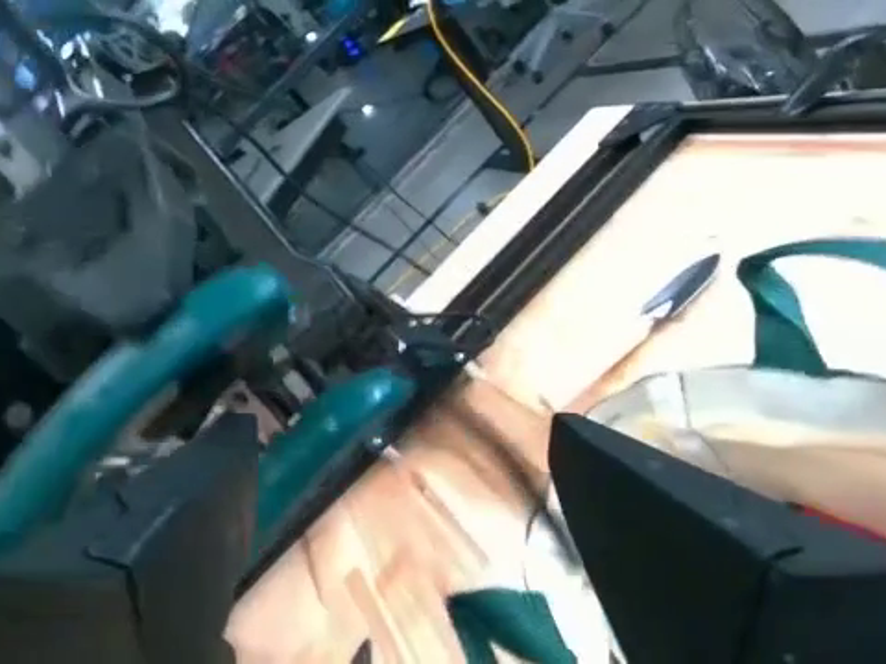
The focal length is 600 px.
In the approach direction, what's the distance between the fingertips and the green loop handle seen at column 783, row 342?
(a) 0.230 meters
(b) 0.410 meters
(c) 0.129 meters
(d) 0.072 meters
d
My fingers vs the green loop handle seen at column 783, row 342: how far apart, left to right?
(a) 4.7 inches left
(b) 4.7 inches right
b
